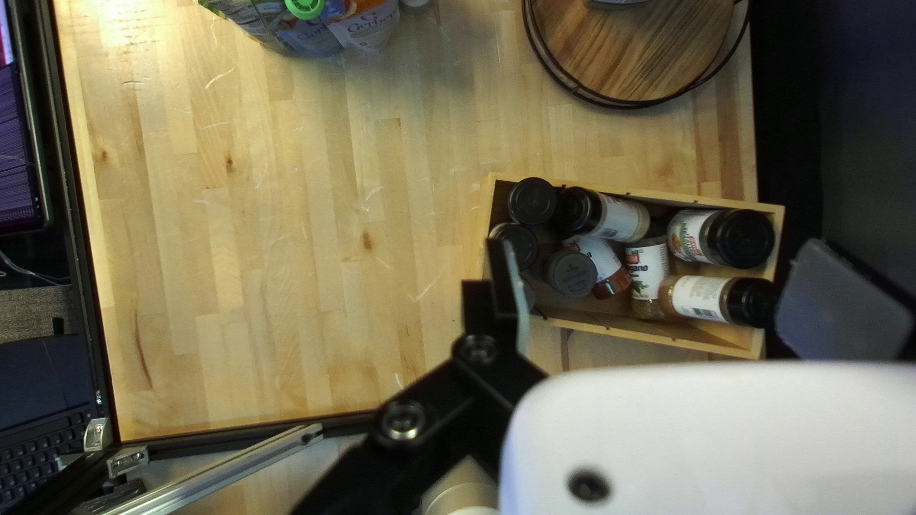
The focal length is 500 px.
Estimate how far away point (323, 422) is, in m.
0.57
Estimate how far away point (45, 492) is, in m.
0.47
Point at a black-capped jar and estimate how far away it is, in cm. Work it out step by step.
Location: (599, 215)
Endpoints: (597, 236), (607, 194)
Size in pixels = √((607 − 597)² + (236 − 194)²) = 43 px
Physical size ≈ 4.2 cm
Distance = focal length × physical size / size in pixels = 500 × 4.2 / 43 = 48.8 cm
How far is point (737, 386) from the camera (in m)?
0.09
